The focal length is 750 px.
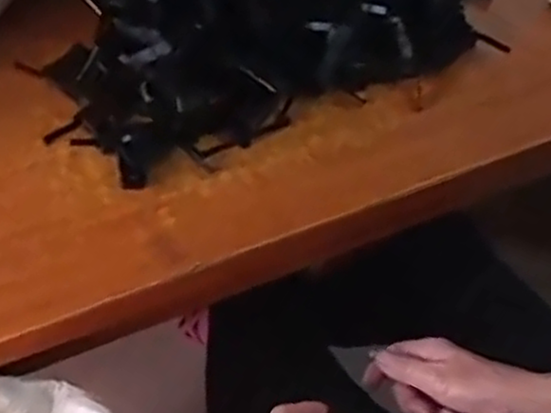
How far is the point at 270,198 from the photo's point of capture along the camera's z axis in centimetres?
62.2

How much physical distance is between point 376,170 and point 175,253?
18.4 cm

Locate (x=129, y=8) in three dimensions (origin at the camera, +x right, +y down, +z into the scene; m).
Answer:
(-0.126, -0.171, 0.679)

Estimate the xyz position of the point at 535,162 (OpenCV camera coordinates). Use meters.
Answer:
(0.227, -0.038, 0.654)

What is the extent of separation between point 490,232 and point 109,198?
793mm

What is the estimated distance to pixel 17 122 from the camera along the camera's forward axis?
0.659 m

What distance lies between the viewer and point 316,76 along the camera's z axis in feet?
2.178

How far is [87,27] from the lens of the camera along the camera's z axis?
0.699 metres

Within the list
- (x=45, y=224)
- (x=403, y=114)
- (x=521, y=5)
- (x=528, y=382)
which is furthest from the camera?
(x=521, y=5)

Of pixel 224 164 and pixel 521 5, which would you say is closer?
pixel 224 164

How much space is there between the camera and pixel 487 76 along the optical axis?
0.679m

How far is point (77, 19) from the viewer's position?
0.699 m

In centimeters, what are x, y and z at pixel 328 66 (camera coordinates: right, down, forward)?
(4.6, -12.0, 66.2)

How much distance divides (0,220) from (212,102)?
200mm

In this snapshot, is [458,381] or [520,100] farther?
[520,100]

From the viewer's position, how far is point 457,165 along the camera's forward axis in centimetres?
63.5

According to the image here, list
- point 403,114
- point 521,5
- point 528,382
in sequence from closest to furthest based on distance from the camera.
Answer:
point 528,382, point 403,114, point 521,5

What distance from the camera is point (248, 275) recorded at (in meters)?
0.598

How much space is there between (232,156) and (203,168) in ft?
0.099

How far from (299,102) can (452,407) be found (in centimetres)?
29.3

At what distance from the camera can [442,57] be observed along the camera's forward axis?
0.694m

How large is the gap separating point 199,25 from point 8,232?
23.6 centimetres

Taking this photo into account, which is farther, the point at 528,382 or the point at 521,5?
the point at 521,5
